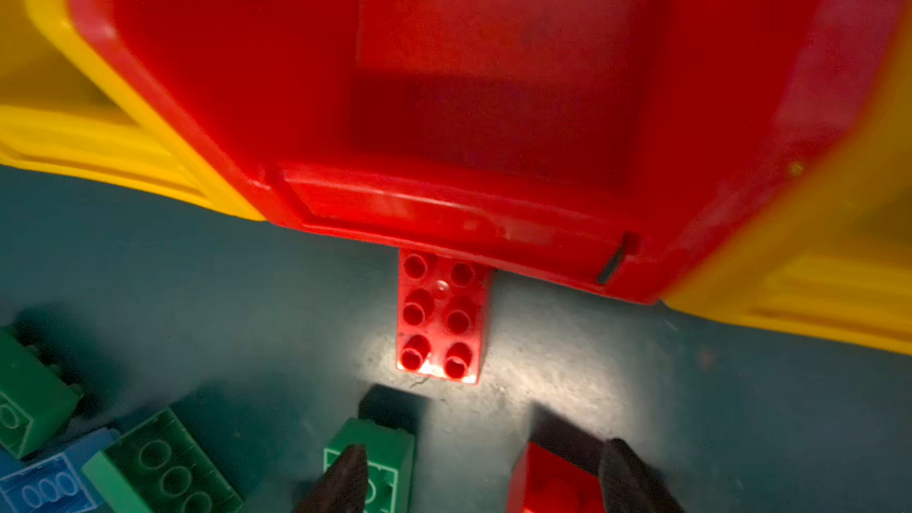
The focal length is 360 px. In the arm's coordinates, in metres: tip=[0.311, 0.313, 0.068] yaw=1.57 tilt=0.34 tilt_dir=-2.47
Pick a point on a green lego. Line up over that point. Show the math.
Green lego: pixel (389, 445)
Going straight down, the gripper lands at: (493, 366)
Gap right in the picture ≈ -0.041 m
Gap up in the picture ≈ -0.030 m
Picture right, in the arm's axes = (cos(yaw), sin(yaw)) = (cos(1.57), sin(1.57)) = (0.001, 1.000)
Picture up, in the arm's axes = (-sin(yaw), cos(yaw)) = (-1.000, 0.001)
Move = gap right × picture right + gap up × picture up = -0.041 × (0.001, 1.000) + (-0.030) × (-1.000, 0.001) = (0.030, -0.041) m
New position = tip + move = (0.311, 0.313) + (0.030, -0.041) = (0.341, 0.272) m
Length of the move = √(0.030² + (-0.041)²) = 0.051 m
Lined up to begin with (within 0.02 m)? 0.051 ≥ 0.02, so no
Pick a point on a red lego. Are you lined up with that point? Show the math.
Red lego: pixel (442, 284)
Going straight down, the gripper lands at: (493, 366)
Gap right in the picture ≈ -0.016 m
Gap up in the picture ≈ 0.037 m
Picture right, in the arm's axes = (cos(yaw), sin(yaw)) = (cos(1.57), sin(1.57)) = (0.001, 1.000)
Picture up, in the arm's axes = (-sin(yaw), cos(yaw)) = (-1.000, 0.001)
Move = gap right × picture right + gap up × picture up = -0.016 × (0.001, 1.000) + 0.037 × (-1.000, 0.001) = (-0.037, -0.016) m
New position = tip + move = (0.311, 0.313) + (-0.037, -0.016) = (0.274, 0.297) m
Length of the move = √((-0.037)² + (-0.016)²) = 0.040 m
Lined up (within 0.02 m)? 0.040 ≥ 0.02, so no
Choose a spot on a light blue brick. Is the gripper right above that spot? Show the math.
Light blue brick: pixel (46, 492)
Going straight down, the gripper lands at: (493, 366)
Gap right in the picture ≈ -0.230 m
Gap up in the picture ≈ -0.079 m
Picture right, in the arm's axes = (cos(yaw), sin(yaw)) = (cos(1.57), sin(1.57)) = (0.001, 1.000)
Picture up, in the arm's axes = (-sin(yaw), cos(yaw)) = (-1.000, 0.001)
Move = gap right × picture right + gap up × picture up = -0.230 × (0.001, 1.000) + (-0.079) × (-1.000, 0.001) = (0.079, -0.230) m
New position = tip + move = (0.311, 0.313) + (0.079, -0.230) = (0.390, 0.083) m
Length of the move = √(0.079² + (-0.230)²) = 0.243 m
Lined up (within 0.02 m)? 0.243 ≥ 0.02, so no
